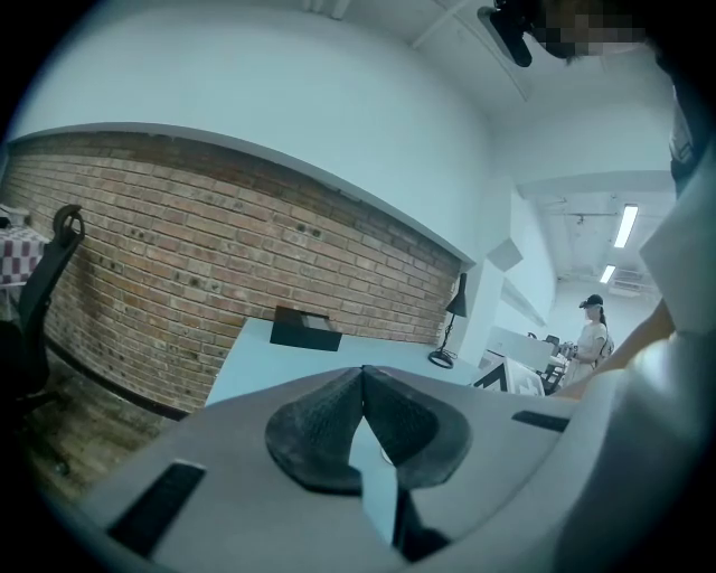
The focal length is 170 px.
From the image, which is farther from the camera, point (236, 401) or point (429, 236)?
point (429, 236)

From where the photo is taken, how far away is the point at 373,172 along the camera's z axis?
2.187 ft

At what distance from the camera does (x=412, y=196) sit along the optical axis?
767 millimetres

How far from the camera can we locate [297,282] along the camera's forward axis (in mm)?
730

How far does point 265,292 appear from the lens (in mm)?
677

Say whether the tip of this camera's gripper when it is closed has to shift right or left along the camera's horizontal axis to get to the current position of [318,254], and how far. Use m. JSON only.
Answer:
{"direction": "left", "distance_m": 0.199}

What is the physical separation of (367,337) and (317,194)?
77.7 cm

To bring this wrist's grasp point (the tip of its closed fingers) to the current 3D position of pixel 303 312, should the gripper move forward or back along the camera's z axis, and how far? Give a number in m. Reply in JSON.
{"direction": "forward", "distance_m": 0.626}

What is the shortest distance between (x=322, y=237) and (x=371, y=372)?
72.7 centimetres

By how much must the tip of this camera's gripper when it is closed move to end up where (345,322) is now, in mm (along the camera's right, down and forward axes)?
(-85, 145, 740)

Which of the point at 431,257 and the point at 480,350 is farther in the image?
the point at 480,350

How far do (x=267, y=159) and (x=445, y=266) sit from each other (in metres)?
1.211

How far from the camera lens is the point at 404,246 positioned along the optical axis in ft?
3.108

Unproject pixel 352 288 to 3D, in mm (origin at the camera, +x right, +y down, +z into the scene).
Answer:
(-36, 20, 847)

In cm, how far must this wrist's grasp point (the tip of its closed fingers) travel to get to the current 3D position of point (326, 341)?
52.9

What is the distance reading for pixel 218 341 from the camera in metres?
0.603

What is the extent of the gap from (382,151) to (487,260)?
996mm

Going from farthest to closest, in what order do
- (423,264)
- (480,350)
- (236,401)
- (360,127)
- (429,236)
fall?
1. (480,350)
2. (423,264)
3. (429,236)
4. (360,127)
5. (236,401)

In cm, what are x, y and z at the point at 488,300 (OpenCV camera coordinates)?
(97.4, 12.4, 110.5)

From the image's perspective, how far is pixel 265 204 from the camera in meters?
0.627

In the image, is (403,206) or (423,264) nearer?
(403,206)

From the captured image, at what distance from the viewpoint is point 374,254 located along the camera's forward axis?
87.1 centimetres

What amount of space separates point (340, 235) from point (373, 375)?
75.3 centimetres

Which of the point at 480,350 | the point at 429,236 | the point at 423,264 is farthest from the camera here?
the point at 480,350

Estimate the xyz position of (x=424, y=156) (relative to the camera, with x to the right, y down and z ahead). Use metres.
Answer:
(0.357, -0.711, 0.773)

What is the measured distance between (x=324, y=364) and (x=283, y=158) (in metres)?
0.775

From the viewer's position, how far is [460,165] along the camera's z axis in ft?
2.972
